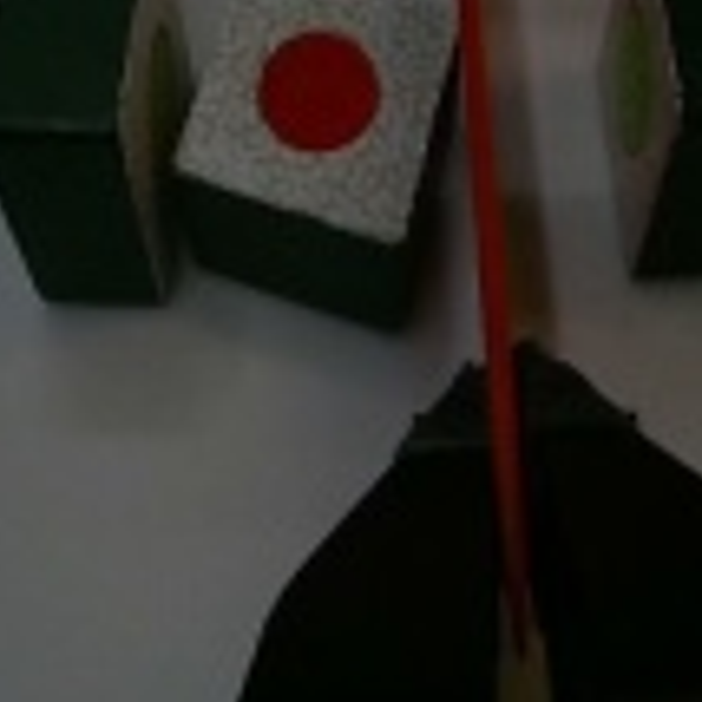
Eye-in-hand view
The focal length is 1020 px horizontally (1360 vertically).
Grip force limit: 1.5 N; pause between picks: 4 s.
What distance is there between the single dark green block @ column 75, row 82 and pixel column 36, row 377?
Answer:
3.9 centimeters
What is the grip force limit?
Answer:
The grip force limit is 1.5 N.
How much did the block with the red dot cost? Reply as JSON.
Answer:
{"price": null, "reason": "can't tell from the photo"}
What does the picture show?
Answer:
A dim view of a pale surface with dark green blocks, one with a red dot on its speckled top, and a thin red stick-like object in front of a dark gripper.
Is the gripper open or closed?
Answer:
It looks closed.
